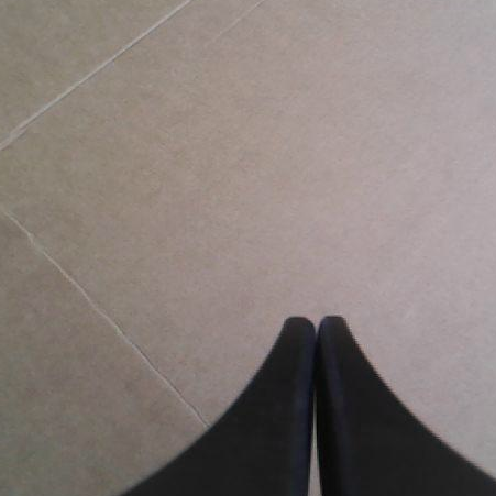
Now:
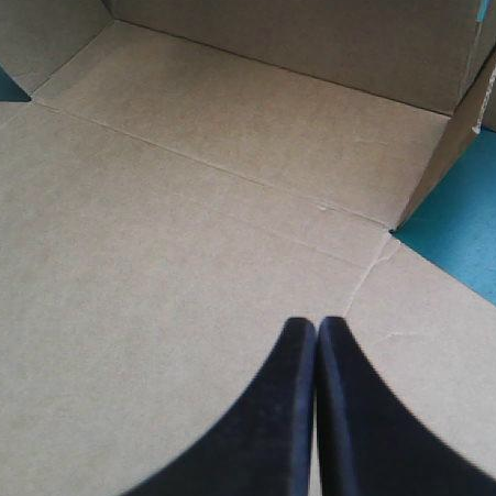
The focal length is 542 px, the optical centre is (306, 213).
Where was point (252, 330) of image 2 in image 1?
[233, 270]
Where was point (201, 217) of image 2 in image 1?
[180, 127]
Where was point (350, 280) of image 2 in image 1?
[343, 222]
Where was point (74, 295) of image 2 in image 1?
[32, 210]
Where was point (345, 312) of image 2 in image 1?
[335, 259]
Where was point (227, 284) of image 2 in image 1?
[207, 213]
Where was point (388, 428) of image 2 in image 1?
on the gripper
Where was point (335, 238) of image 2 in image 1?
[332, 170]
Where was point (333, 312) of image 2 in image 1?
[322, 258]
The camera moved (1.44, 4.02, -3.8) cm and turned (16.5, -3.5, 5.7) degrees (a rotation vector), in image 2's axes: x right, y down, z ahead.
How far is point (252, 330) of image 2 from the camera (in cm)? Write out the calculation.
In image 1: (233, 270)
Lens distortion: small
With the camera's turn undone = (233, 270) rotated by (-16.5, 3.5, -5.7) degrees = (277, 442)
Disparity in y = 442 - 330 = 112 px
Pixels from centre = 442 - 213 = 229 px
Depth = (focal length * move down - pixels from centre * move ahead) / disparity = (542 * 4.02 - 229 * (-3.8)) / 112 = (2178.84 - (-870.2)) / 112 = 3049.04 / 112 = 27.2 cm
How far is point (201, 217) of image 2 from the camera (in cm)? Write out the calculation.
In image 1: (180, 127)
Lens distortion: small
With the camera's turn undone = (180, 127) rotated by (-16.5, 3.5, -5.7) degrees = (215, 295)
Disparity in y = 295 - 217 = 78 px
Pixels from centre = 295 - 213 = 82 px
Depth = (focal length * move down - pixels from centre * move ahead) / disparity = (542 * 4.02 - 82 * (-3.8)) / 78 = (2178.84 - (-311.6)) / 78 = 2490.44 / 78 = 31.9 cm
